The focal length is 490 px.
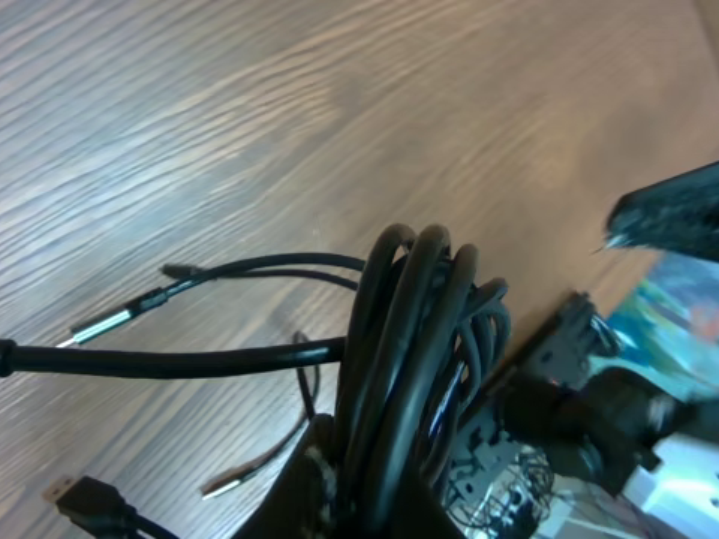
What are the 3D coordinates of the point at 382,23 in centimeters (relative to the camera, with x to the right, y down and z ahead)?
(2.1, -22.3, 43.9)

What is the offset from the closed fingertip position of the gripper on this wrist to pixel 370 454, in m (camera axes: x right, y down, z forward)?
(0.002, -0.005, -0.020)

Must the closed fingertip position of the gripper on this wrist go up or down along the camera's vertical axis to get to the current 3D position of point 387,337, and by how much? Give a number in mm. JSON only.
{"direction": "up", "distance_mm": 22}

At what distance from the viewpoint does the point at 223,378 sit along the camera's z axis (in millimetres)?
382

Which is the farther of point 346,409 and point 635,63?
point 635,63

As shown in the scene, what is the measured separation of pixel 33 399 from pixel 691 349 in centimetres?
115.0

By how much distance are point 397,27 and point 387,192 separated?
6.02 inches

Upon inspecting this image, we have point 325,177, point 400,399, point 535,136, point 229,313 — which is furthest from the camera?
point 535,136

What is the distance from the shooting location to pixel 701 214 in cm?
12.8

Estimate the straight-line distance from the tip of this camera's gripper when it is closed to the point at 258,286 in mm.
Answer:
310

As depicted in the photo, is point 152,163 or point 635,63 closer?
point 152,163

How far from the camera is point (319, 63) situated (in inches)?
16.30

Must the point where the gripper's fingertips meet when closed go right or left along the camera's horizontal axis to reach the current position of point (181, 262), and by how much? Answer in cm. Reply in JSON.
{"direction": "left", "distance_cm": 13.4}

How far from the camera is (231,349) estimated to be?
1.263 feet

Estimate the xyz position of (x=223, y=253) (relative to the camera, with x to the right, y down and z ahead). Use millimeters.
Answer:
(-106, -12, 382)

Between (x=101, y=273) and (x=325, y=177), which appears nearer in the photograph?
(x=101, y=273)

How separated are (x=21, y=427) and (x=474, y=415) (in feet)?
1.16

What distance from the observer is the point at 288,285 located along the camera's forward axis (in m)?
0.40

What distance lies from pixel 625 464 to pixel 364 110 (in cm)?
34.2

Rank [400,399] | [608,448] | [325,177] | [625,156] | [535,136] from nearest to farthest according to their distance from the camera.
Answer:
[400,399] → [608,448] → [325,177] → [535,136] → [625,156]

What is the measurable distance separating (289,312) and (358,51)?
0.775 feet

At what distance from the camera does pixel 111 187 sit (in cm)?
34.7

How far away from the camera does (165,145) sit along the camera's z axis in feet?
1.19

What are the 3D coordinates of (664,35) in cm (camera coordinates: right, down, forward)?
(38.8, -29.8, 61.1)

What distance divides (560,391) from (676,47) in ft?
1.67

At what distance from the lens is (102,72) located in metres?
0.34

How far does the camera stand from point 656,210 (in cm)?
12.5
